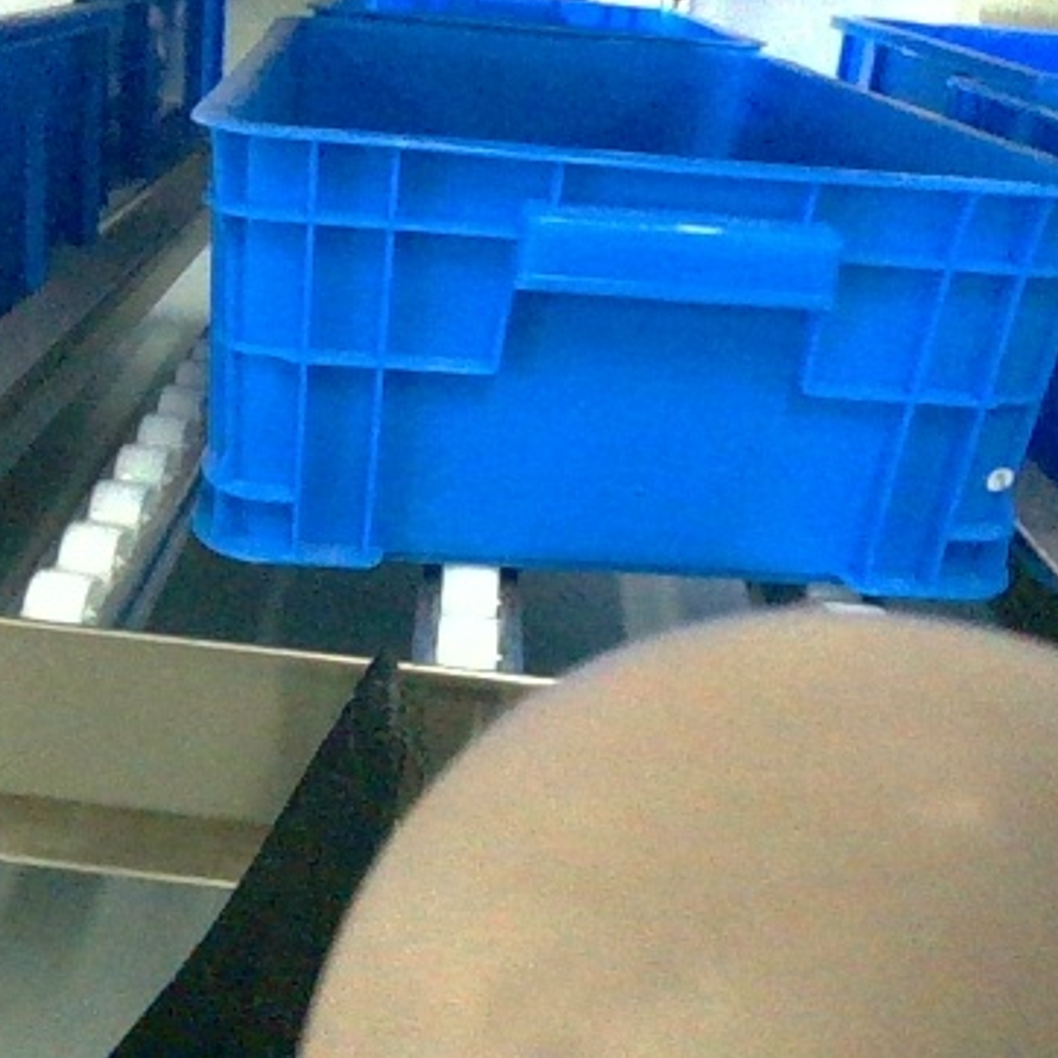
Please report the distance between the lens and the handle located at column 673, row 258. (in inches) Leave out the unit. 15.1
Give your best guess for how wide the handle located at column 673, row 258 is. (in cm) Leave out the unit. 2.8
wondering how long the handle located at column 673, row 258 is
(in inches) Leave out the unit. 4.1
